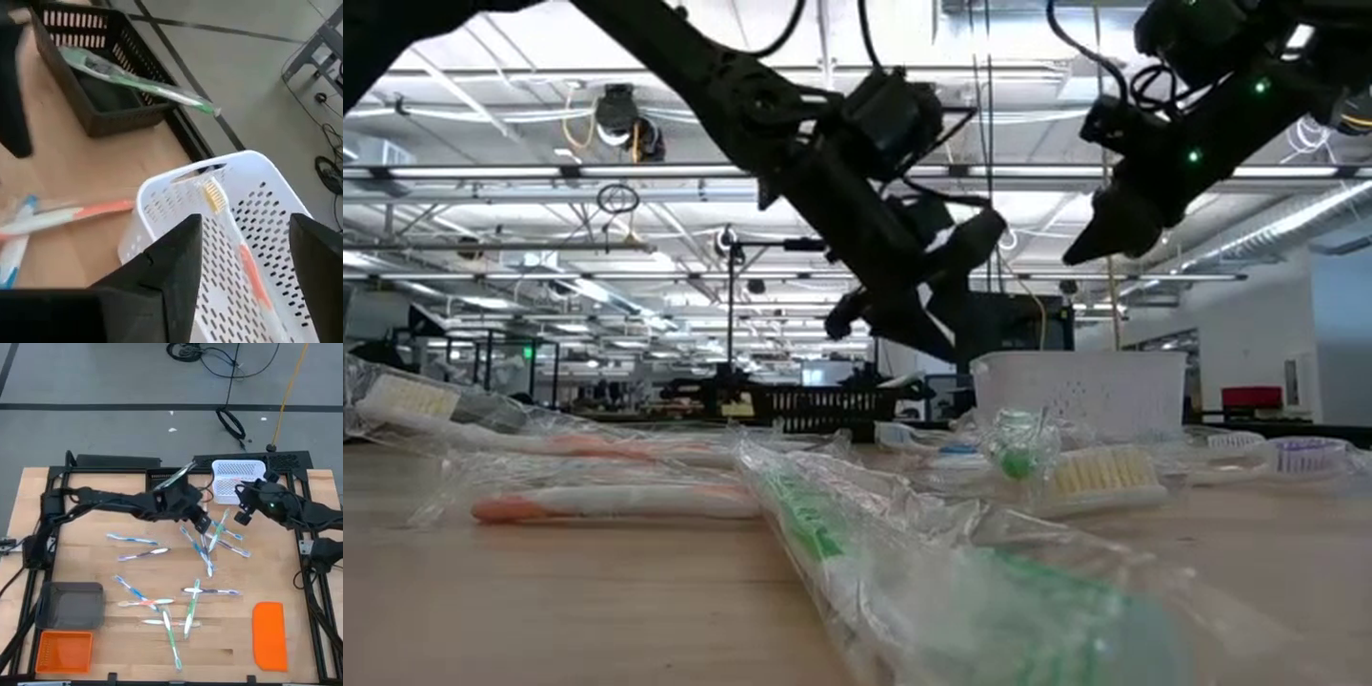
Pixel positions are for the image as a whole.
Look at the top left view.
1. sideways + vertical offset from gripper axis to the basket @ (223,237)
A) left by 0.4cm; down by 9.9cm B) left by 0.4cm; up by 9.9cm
A)
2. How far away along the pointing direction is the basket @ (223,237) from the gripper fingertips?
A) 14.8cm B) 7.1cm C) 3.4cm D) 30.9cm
A)
